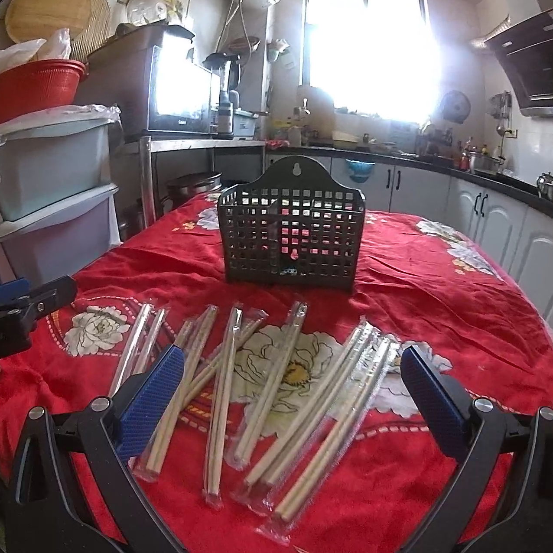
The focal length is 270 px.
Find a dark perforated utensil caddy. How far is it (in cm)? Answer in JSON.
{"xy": [291, 237], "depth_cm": 32.5}
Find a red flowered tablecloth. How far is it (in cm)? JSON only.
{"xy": [447, 302], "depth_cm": 30.3}
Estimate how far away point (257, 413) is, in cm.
17.8
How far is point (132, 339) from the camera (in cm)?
23.6
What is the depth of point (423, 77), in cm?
159.8
